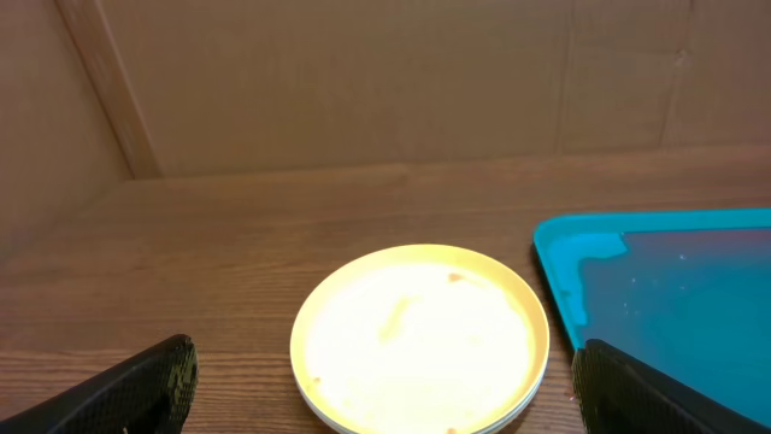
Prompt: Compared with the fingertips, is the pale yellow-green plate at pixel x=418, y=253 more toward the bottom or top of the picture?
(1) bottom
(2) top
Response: (2) top

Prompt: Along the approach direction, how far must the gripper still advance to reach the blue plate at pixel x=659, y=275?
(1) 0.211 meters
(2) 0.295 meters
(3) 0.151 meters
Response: (1) 0.211 meters

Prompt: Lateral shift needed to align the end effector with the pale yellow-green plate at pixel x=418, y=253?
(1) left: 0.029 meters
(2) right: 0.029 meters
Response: (2) right: 0.029 meters

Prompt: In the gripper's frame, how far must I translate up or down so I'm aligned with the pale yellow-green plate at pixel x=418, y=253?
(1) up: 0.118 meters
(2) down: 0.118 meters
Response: (2) down: 0.118 meters

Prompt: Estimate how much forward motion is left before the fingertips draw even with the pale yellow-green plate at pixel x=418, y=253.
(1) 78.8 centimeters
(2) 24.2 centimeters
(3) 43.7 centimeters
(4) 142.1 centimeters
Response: (2) 24.2 centimeters

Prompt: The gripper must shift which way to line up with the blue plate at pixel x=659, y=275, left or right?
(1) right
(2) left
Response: (1) right

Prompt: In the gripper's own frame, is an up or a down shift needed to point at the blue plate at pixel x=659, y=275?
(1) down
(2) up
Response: (1) down

